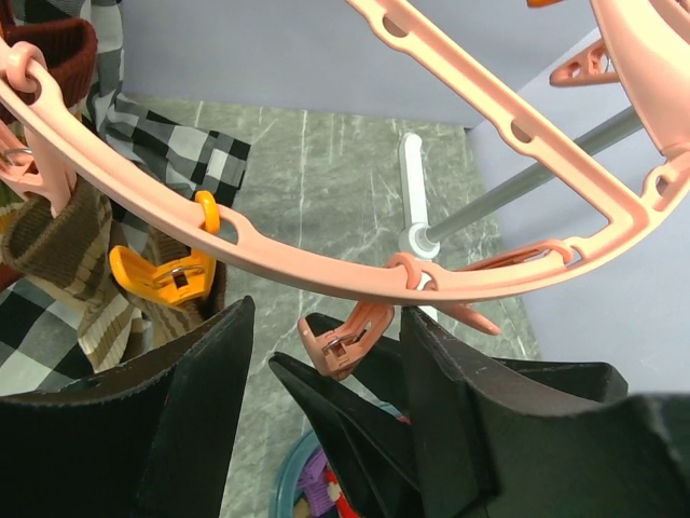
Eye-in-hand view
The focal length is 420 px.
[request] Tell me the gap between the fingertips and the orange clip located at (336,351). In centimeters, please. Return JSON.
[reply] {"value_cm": 2.5}
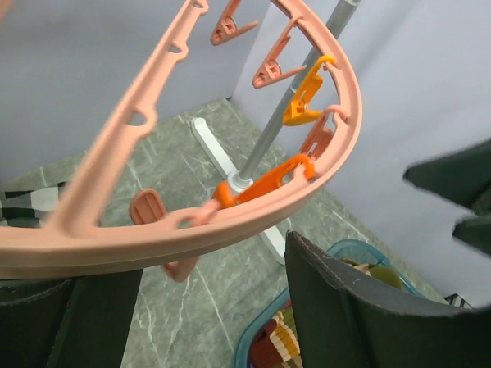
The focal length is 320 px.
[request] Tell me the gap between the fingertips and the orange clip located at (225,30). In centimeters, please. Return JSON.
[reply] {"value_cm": 25.4}
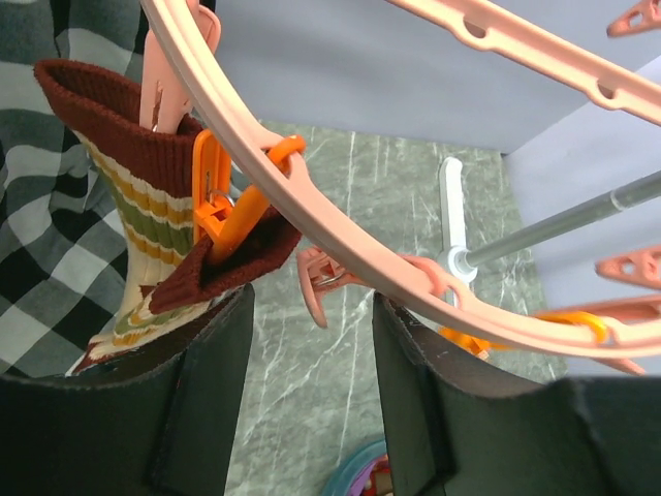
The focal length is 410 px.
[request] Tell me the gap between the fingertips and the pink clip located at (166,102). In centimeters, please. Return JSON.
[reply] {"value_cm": 8.4}
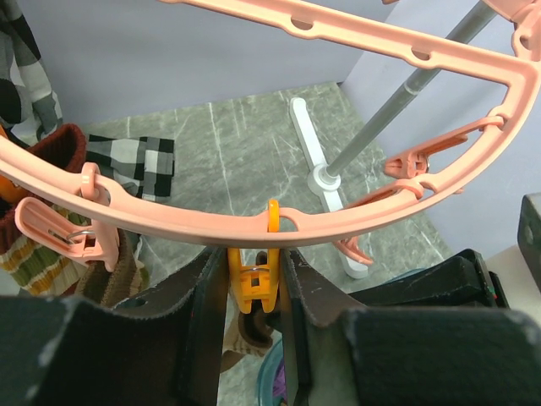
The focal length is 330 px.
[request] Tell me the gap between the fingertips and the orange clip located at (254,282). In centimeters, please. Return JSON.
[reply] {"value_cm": 1.8}
